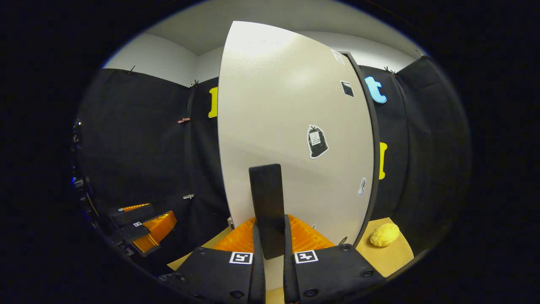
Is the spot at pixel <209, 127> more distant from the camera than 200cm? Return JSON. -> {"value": false}
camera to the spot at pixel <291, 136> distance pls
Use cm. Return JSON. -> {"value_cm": 16.5}
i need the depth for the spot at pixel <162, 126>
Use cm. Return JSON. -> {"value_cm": 78.2}
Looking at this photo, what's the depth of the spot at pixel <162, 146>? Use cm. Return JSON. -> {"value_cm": 79.0}
